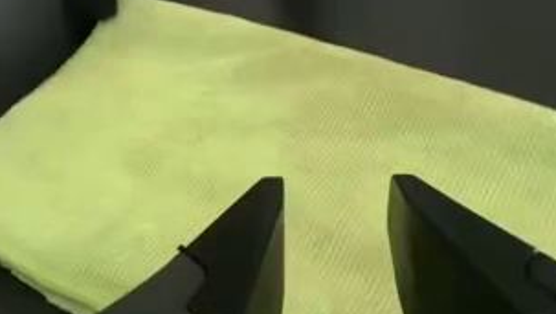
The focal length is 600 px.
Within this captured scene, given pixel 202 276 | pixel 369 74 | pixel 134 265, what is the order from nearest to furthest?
pixel 202 276 < pixel 134 265 < pixel 369 74

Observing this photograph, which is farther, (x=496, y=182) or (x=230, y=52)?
(x=230, y=52)

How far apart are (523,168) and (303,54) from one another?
4.16 inches

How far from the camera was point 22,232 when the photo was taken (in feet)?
0.73

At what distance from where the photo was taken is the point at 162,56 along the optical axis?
278mm

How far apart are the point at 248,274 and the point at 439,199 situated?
3.9 centimetres

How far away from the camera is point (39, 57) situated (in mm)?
296

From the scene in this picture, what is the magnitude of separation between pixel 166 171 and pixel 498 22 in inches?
6.37

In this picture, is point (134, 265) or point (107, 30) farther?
point (107, 30)

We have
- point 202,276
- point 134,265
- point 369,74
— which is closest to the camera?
point 202,276

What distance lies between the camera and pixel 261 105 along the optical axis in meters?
0.25

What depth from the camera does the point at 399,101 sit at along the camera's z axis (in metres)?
0.24

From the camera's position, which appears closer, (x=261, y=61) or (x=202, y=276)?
(x=202, y=276)

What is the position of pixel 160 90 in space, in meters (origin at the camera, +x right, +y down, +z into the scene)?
(-0.052, -0.030, 0.263)

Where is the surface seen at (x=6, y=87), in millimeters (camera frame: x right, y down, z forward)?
(-131, -34, 284)

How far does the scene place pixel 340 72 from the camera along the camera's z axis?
0.26 metres

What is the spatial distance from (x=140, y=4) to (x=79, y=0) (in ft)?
0.10

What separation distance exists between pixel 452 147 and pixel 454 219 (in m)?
0.14

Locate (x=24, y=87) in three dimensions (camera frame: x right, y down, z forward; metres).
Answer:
(-0.121, -0.034, 0.282)

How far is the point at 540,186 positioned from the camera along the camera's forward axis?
20.8 centimetres

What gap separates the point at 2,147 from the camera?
10.05 inches

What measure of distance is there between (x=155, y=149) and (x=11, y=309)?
7.7cm

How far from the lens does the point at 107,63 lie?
279 mm
